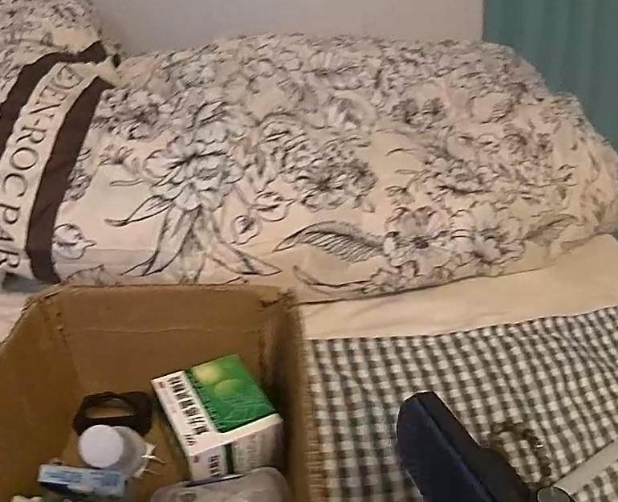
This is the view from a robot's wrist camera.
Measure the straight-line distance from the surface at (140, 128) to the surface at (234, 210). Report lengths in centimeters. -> Roughly 16.0 cm.
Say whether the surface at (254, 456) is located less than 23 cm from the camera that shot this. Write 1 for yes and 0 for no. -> 0
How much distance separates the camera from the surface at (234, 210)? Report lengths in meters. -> Roughly 0.574 m.
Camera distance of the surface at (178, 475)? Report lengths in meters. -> Roughly 0.385 m.
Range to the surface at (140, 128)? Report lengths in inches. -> Roughly 22.8 in.
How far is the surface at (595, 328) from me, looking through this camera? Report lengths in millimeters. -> Roughly 572 mm.
